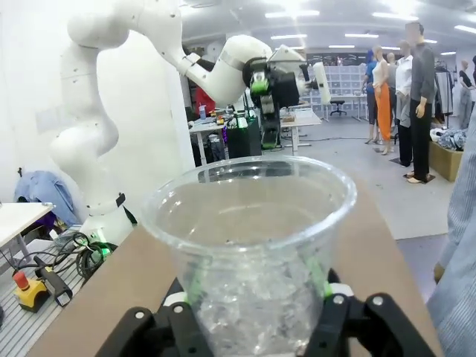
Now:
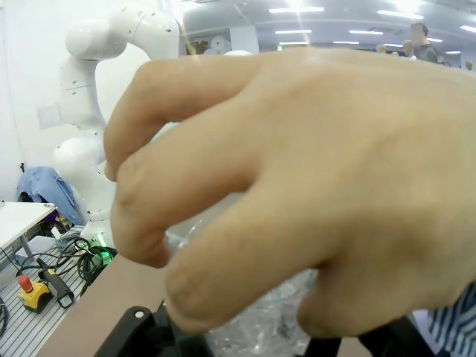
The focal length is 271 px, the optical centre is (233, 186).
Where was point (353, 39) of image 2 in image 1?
[349, 42]
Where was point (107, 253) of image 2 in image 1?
[107, 250]
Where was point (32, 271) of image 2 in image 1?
[29, 270]
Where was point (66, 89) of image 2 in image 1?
[66, 77]
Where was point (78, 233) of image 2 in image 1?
[77, 230]
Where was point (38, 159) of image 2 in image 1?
[36, 164]
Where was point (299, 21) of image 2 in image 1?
[295, 25]
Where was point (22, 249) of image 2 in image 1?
[20, 252]
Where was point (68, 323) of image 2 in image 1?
[65, 317]
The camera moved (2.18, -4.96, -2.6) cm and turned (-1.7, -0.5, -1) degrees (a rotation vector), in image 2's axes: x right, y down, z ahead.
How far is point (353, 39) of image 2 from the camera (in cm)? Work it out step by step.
Match in image 1: (349, 42)
Lens distortion: too large to triangulate
Depth: about 422.2 cm
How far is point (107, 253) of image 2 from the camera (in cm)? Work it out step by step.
Match in image 1: (107, 250)
Lens distortion: too large to triangulate
Depth: about 74.6 cm
